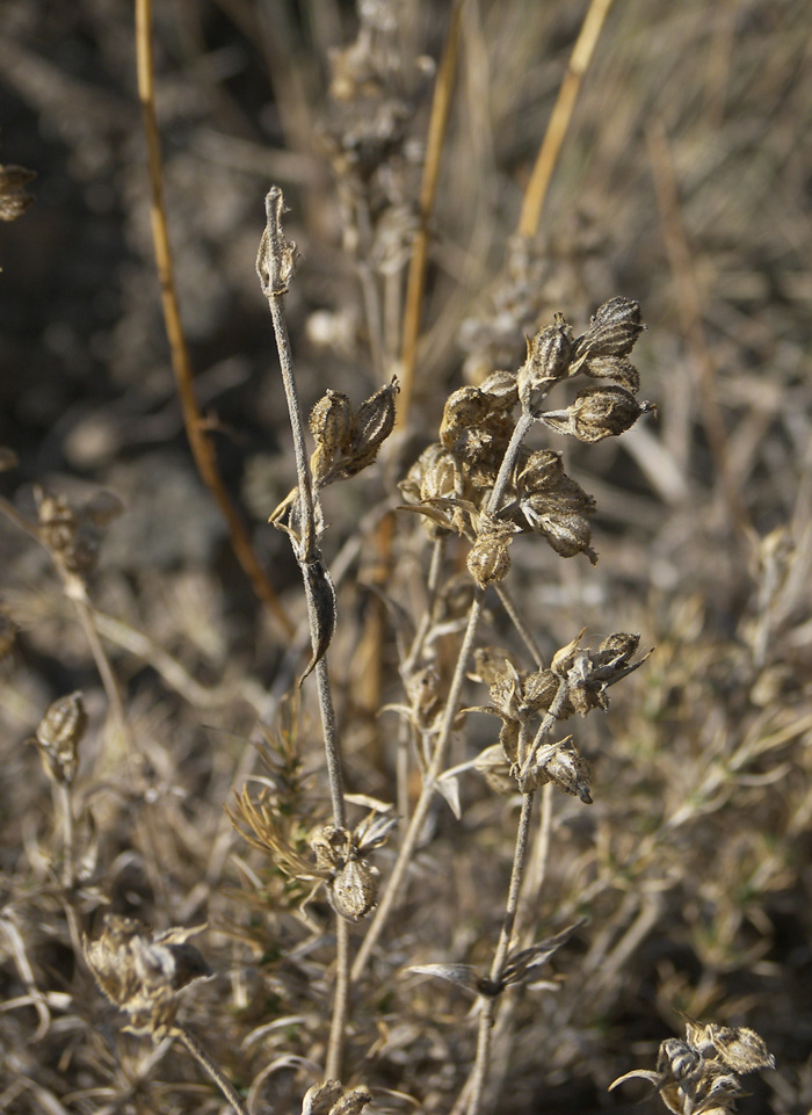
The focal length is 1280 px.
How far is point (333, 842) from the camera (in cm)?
16.1
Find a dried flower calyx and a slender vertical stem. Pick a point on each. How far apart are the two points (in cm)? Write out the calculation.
Dried flower calyx: at (704, 1068), depth ≈ 15.8 cm
Slender vertical stem: at (305, 555), depth ≈ 14.2 cm
Gap across the image ≈ 7.9 cm
Depth gap = 15.8 − 14.2 = 1.6 cm
Distance = √(gap across the image² + depth gap²) = √(7.9² + 1.6²) = 8.1 cm
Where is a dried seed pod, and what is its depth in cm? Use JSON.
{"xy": [144, 970], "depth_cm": 15.2}
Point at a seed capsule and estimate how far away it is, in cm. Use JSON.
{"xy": [62, 737], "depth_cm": 17.8}
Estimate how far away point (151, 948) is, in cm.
15.2
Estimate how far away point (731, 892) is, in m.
0.244
